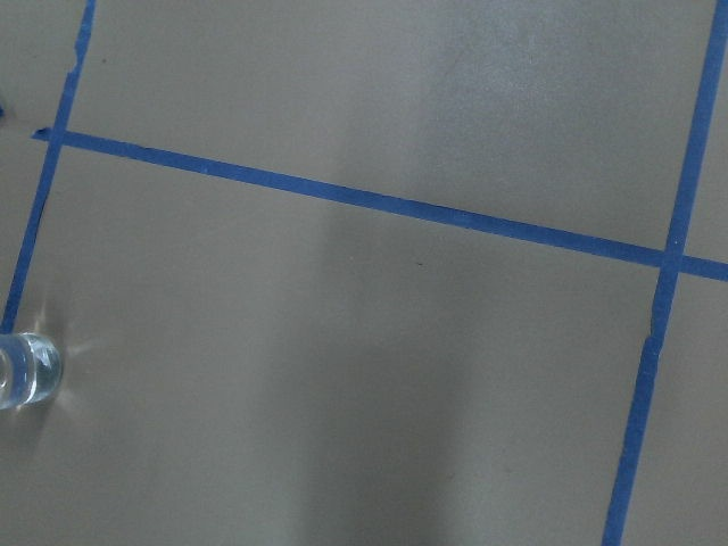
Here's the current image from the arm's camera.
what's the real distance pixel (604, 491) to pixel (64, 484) 34 cm
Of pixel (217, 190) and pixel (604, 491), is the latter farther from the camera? no
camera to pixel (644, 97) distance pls 31 cm
